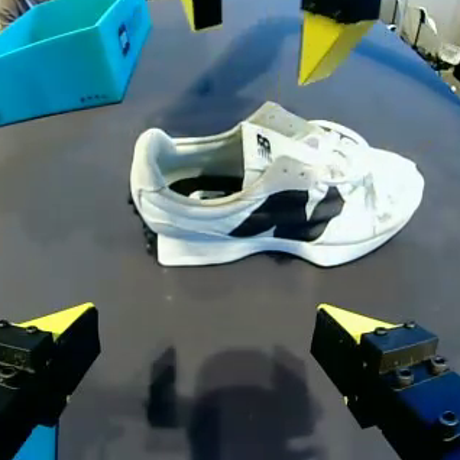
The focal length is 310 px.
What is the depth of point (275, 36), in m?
0.596
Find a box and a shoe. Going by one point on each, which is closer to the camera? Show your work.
Box: at (64, 57), depth ≈ 39.4 cm
Shoe: at (284, 182), depth ≈ 22.0 cm
Depths: 22.0 < 39.4
Closer to the camera: shoe
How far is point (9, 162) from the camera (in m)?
0.413
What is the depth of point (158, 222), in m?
0.243
